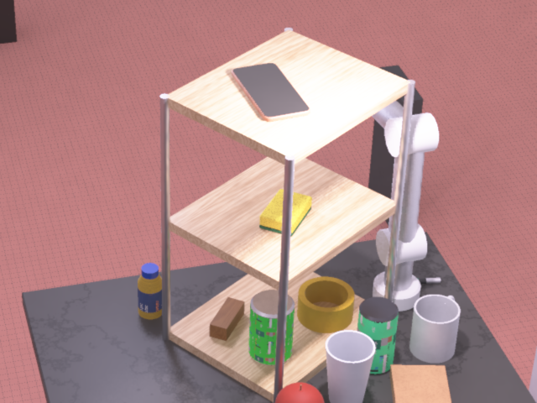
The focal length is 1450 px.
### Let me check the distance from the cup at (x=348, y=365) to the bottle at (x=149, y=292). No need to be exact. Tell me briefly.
The distance from the cup at (x=348, y=365) to the bottle at (x=149, y=292) is 0.4m.

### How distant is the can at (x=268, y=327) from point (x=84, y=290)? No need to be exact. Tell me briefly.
A straight line from point (x=84, y=290) to the can at (x=268, y=327) would be 0.4m long.

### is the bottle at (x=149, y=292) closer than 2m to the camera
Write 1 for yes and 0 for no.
0

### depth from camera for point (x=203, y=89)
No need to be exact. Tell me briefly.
Point (x=203, y=89) sits 2.3m from the camera.

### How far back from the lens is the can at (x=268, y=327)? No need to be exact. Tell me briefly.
The can at (x=268, y=327) is at a depth of 2.4m.

